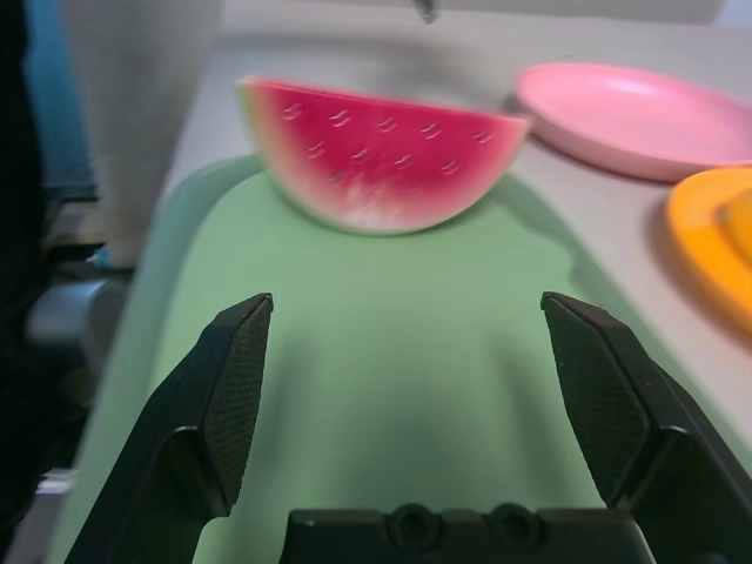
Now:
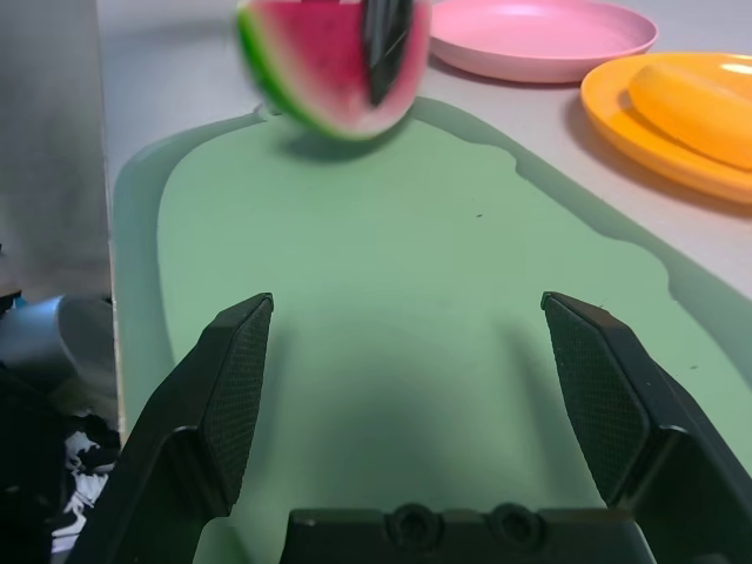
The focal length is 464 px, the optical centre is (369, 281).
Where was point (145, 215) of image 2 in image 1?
[187, 230]
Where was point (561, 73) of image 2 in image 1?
[656, 170]
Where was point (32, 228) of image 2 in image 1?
[128, 193]
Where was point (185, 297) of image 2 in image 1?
[193, 325]
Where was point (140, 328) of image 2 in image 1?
[140, 347]
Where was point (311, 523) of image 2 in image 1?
on the gripper
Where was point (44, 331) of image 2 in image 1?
[75, 314]
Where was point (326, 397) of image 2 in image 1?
[287, 474]
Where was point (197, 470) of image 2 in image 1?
on the gripper
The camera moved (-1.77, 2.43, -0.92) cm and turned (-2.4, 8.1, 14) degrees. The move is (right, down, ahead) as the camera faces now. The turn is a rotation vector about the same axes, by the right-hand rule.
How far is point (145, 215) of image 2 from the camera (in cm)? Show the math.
Same point in image 1: (187, 230)
Lens distortion: small
Corrected for the turn = (187, 230) rotated by (2.4, -8.1, -14) degrees = (96, 264)
Shift in x = 96 - 145 = -49 px
Pixels from centre = 96 - 369 = -273 px
Depth = (focal length × move right - pixels from centre × move ahead) / shift = (464 × (-1.77) - (-273) × (-0.92)) / (-49) = (-821.28 - 251.16) / (-49) = -1072.44 / (-49) = 21.9 cm
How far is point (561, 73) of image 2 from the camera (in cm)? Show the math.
Same point in image 1: (656, 170)
Lens distortion: small
Corrected for the turn = (656, 170) rotated by (2.4, -8.1, -14) degrees = (541, 103)
Shift in y = 103 - 73 = 30 px
Pixels from centre = 103 - 281 = -178 px
Depth = (focal length × move down - pixels from centre × move ahead) / shift = (464 × 2.43 - (-178) × (-0.92)) / 30 = (1127.52 - 163.76) / 30 = 963.76 / 30 = 32.1 cm
